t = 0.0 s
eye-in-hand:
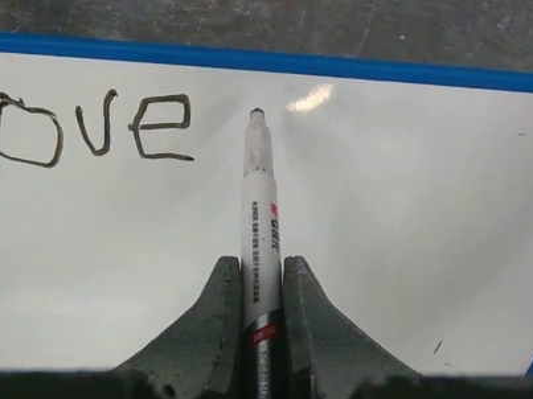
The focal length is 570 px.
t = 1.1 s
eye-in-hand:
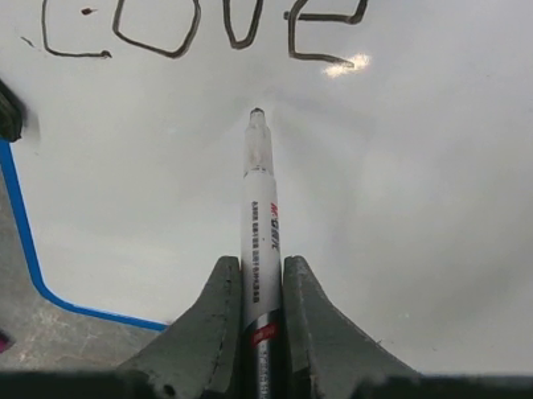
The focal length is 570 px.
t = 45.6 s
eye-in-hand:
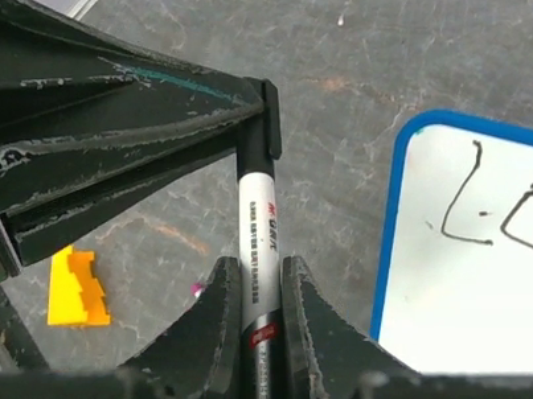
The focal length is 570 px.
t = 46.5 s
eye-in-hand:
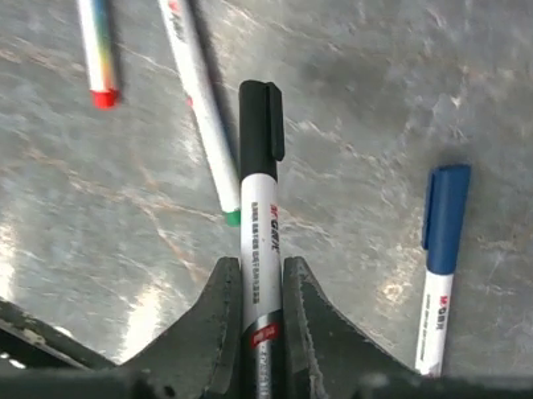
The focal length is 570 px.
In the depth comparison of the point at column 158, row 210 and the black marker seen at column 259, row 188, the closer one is the black marker seen at column 259, row 188.
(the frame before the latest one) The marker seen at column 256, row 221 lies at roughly fifteen centimetres from the camera.
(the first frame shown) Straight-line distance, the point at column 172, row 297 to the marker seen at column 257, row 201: fourteen centimetres.
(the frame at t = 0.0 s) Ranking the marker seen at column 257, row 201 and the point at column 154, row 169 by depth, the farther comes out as the point at column 154, row 169.
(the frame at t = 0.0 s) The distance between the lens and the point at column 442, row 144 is twenty centimetres.
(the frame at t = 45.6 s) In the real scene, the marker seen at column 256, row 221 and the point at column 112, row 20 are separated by forty-eight centimetres, point to point.
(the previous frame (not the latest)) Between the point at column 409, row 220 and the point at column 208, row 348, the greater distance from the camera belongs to the point at column 409, row 220.
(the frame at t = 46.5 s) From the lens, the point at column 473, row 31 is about nineteen centimetres away.
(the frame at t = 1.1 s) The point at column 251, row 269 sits twelve centimetres from the camera.
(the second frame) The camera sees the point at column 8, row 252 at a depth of thirty-two centimetres.
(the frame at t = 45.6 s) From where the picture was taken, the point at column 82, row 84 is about fifteen centimetres away.
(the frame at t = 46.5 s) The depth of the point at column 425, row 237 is twenty-one centimetres.
